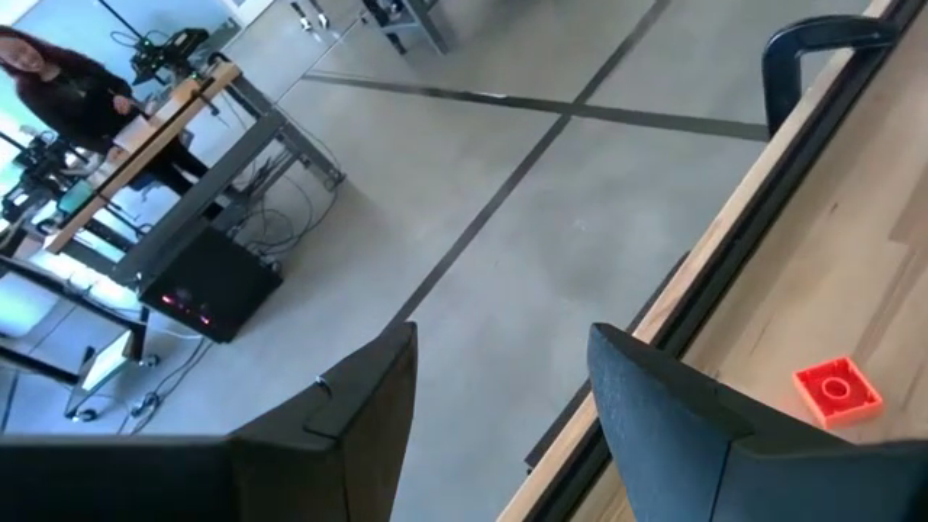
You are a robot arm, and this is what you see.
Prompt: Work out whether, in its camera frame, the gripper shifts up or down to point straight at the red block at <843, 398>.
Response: Down

